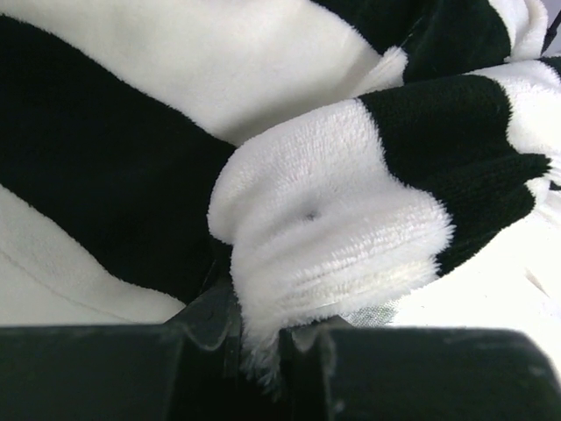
Question: Can you tell if the point at pixel (316, 228) is more than 200 mm away from the camera? Reply YES or NO.
Answer: NO

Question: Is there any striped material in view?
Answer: Yes, there is striped material in view.

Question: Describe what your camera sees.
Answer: Soft, fuzzy fabric with broad black and white stripes fills most of the view. A fold of it is bunched up in the middle, reaching down to the dark gripper at the bottom edge. A plain white area shows at the lower right.

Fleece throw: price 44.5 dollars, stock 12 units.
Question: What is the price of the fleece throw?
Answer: 44.5 dollars

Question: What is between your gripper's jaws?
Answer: The end of a bunched fold of fuzzy cloth is between the jaws.

